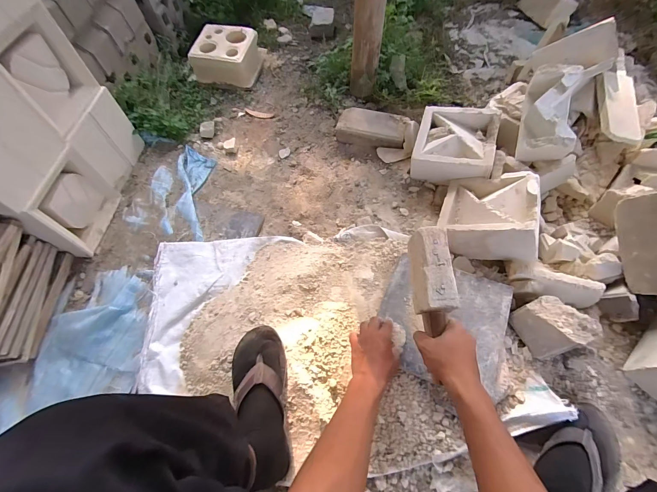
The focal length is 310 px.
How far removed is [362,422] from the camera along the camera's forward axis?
0.399 meters

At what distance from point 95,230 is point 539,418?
1093 millimetres

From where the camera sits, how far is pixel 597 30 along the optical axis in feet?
2.668

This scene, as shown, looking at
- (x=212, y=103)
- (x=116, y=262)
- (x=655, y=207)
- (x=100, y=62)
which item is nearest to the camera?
(x=655, y=207)

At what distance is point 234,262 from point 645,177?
107.9cm

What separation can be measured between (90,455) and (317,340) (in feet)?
1.533

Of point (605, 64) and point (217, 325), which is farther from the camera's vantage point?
point (605, 64)

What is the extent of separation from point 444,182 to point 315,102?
54.5cm

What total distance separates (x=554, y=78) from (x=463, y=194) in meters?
0.333

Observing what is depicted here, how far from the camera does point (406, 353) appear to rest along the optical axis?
1.999ft

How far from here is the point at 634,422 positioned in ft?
1.937

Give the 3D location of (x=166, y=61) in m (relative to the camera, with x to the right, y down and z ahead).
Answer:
(-0.616, -0.704, 1.187)

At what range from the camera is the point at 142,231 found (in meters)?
0.865

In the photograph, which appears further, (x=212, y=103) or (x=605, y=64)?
(x=212, y=103)

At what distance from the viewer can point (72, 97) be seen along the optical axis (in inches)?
30.80

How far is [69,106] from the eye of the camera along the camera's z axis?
0.769 metres

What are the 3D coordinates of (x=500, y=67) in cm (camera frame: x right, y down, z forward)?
(63.1, -65.6, 114.5)

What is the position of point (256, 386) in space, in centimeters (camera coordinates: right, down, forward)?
(-12.9, 25.2, 56.0)

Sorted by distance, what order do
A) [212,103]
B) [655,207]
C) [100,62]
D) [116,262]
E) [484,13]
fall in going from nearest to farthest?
[655,207], [116,262], [100,62], [212,103], [484,13]

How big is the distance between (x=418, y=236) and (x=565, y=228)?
0.469m

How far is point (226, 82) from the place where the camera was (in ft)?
3.892

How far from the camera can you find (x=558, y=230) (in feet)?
2.488

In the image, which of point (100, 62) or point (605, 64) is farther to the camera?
point (100, 62)
